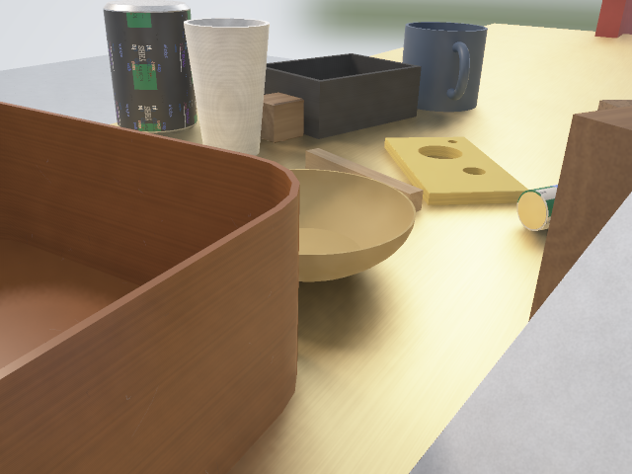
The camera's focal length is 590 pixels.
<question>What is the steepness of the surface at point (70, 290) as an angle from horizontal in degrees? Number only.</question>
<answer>0</answer>
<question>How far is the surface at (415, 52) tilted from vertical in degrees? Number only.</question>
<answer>0</answer>
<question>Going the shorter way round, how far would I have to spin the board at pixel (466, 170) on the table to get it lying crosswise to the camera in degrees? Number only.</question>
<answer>83</answer>
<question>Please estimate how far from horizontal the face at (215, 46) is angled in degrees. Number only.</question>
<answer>84</answer>
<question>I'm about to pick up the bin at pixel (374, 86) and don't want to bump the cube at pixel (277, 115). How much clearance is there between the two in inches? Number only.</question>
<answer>0.2</answer>
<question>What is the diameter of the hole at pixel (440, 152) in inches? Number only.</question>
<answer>1.4</answer>
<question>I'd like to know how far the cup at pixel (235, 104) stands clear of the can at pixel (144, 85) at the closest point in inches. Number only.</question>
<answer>1.5</answer>
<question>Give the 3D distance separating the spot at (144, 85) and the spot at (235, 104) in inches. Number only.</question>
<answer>4.2</answer>
